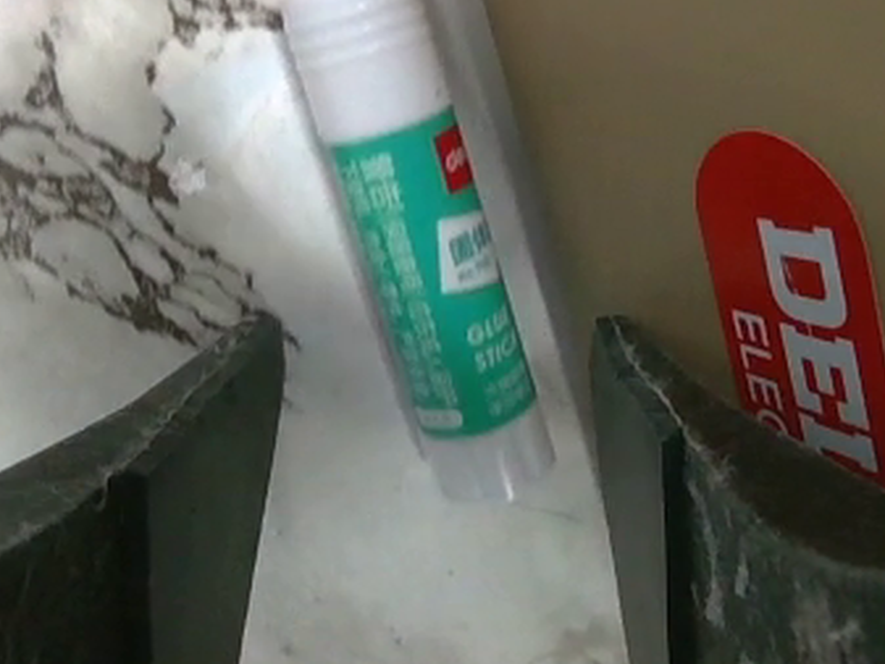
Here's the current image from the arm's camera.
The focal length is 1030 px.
Where's the red label relative to the claw, left or right? Right.
What is the forward (approach-axis) distance from the jaw tips to the green-and-white glue stick (cm)? Roughly is fine. Write numbers in words. One centimetre.
